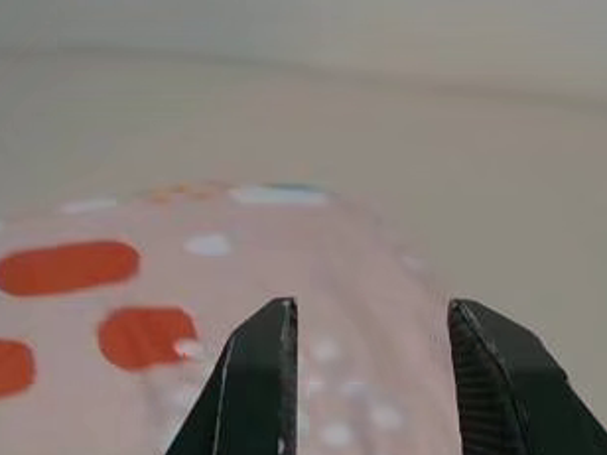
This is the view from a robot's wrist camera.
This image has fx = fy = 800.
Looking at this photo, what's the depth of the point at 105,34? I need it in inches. 35.7
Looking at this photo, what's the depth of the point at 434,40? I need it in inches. 34.7
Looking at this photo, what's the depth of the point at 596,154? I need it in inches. 32.9
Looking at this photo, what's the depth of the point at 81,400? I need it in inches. 13.6
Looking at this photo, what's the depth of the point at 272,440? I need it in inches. 3.1
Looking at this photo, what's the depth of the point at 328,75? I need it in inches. 36.0
